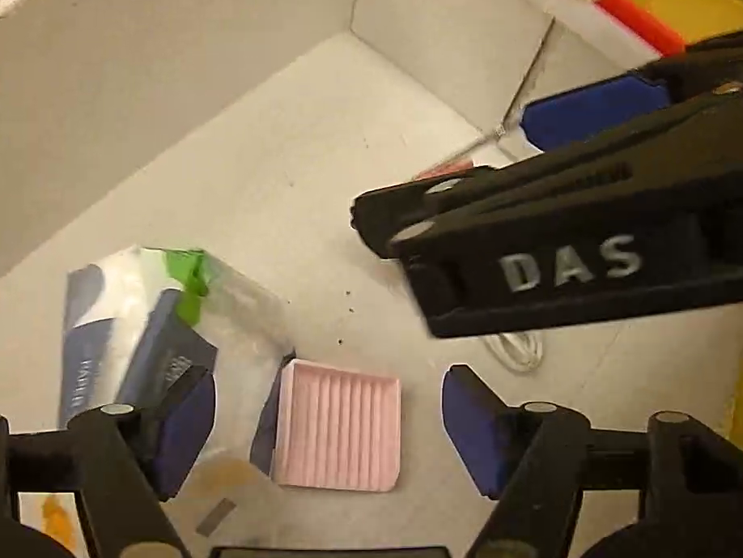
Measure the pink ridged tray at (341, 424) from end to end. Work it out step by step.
Actual size ≈ 4.4 cm
Endpoints: (334, 490), (343, 369)
Size in the image = √((343 - 334)² + (490 - 369)²) = 121 px
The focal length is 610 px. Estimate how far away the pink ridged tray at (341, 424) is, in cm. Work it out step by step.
Distance = focal length · actual size / size in the image = 610 · 4.4 / 121 = 22.2 cm
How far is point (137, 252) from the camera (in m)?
0.192
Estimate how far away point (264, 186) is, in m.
0.265
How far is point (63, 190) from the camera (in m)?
0.229
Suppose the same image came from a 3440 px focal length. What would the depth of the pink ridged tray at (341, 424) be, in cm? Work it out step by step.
Distance = focal length · actual size / size in the image = 3440 · 4.4 / 121 = 125.1 cm
